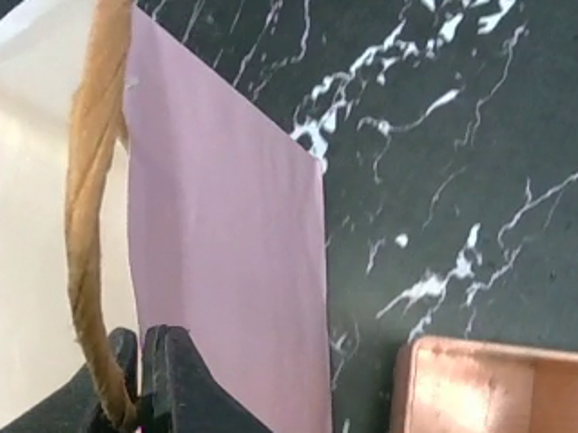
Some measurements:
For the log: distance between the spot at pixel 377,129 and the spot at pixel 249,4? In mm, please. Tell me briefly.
About 98 mm apart.

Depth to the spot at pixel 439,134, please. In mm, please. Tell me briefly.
Around 367 mm.

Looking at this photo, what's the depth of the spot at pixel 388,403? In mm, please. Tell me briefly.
It's 343 mm away.

